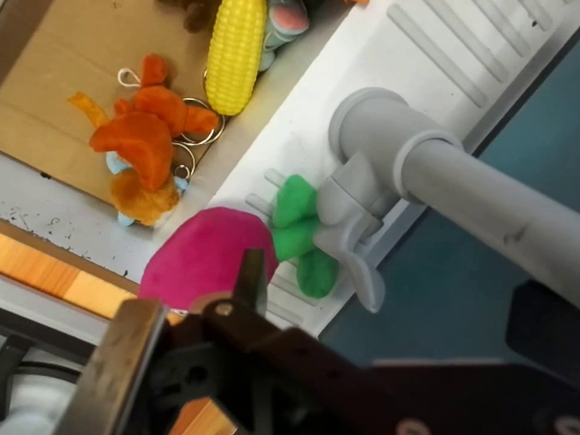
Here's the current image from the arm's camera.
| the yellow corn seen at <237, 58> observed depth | 28.1 cm |
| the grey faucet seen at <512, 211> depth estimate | 12.5 cm |
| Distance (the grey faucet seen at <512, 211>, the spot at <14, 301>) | 24.4 cm |
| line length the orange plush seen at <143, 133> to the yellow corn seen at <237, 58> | 7.5 cm |
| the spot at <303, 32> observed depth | 27.6 cm |
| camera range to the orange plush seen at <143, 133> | 27.3 cm |
